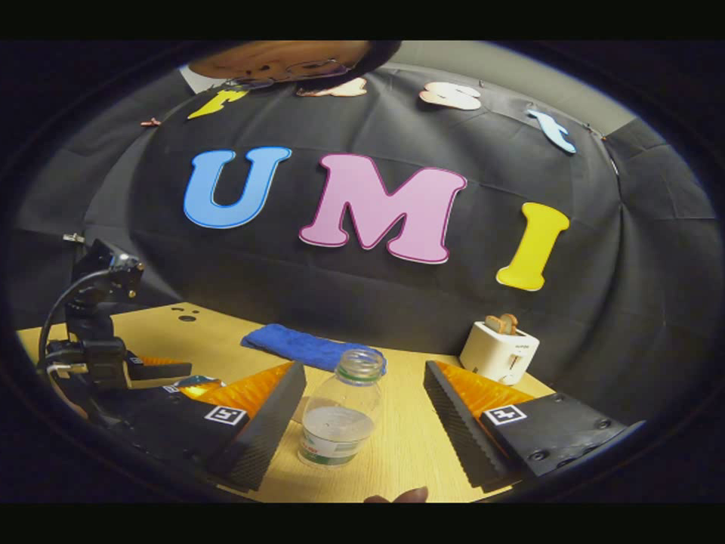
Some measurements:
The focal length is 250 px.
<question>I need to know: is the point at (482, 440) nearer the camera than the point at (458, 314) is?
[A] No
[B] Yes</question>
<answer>B</answer>
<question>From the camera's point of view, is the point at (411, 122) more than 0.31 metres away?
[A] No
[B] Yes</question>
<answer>B</answer>
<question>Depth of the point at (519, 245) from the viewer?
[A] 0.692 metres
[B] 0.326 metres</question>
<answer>A</answer>
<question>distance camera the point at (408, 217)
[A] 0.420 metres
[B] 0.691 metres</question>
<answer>B</answer>
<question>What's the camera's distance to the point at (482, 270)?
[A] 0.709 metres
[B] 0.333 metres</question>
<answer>A</answer>
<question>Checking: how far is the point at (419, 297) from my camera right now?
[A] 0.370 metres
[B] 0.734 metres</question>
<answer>B</answer>
